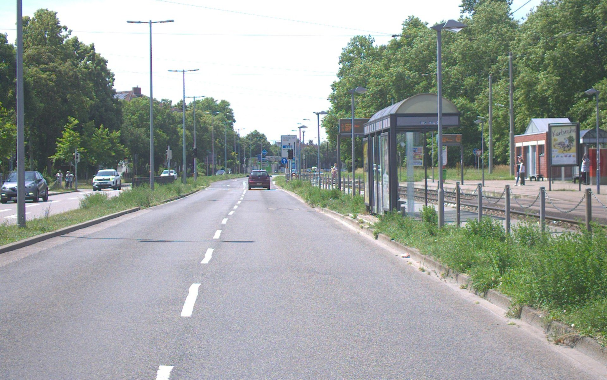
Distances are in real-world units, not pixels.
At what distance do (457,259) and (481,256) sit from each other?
437 millimetres

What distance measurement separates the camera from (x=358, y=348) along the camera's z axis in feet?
30.1

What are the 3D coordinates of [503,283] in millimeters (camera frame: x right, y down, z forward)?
(2342, 1119, 12572)

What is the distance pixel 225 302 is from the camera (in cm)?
1217

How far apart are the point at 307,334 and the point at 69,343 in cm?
214

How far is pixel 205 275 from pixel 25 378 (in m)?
7.16

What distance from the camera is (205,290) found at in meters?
13.2

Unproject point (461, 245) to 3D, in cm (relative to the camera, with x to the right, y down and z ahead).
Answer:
(245, 90, 1658)

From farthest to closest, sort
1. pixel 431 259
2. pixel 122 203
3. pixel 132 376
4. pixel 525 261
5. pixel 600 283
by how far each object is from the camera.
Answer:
pixel 122 203
pixel 431 259
pixel 525 261
pixel 600 283
pixel 132 376

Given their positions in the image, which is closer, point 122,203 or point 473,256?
point 473,256

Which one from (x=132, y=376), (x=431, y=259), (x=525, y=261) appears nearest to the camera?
(x=132, y=376)

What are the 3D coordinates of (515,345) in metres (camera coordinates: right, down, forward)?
(1.86, 1.37, 9.39)

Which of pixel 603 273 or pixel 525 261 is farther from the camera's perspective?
pixel 525 261

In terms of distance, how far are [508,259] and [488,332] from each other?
2.88 meters

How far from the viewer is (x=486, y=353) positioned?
355 inches

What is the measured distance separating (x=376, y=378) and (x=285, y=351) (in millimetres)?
1267

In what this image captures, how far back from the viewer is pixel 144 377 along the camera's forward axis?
7.85 metres

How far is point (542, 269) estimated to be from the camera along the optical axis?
488 inches

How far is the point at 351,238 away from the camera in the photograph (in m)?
22.7

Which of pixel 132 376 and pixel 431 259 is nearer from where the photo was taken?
pixel 132 376

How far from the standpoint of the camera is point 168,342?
945 cm

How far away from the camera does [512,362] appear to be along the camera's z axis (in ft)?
28.4

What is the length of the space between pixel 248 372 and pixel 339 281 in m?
6.44
